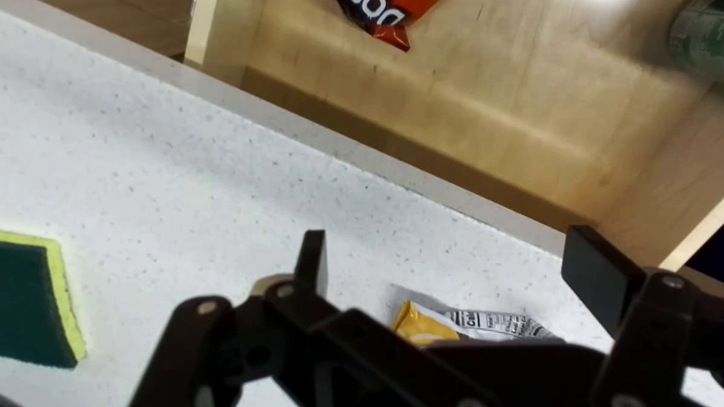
Query: Which is closest to the camera between the surface at (34, 366) and the surface at (529, 254)?
Result: The surface at (529, 254) is nearer.
Query: Which is farther from the spot the photo was taken from, the surface at (396, 207) or the surface at (655, 208)?
Result: The surface at (655, 208) lies farther out.
Query: From the camera, how far is the surface at (273, 39)?
Result: The camera is 15 inches from the surface at (273, 39).
Query: At what distance from the camera does the surface at (573, 213) appear?
Result: Approximately 15 inches.
Query: Need depth of the surface at (681, 151) from the camera.
Result: The surface at (681, 151) sits about 13 inches away.
Query: How far is the surface at (34, 366) located from the surface at (529, 254)?
Result: roughly 15 inches
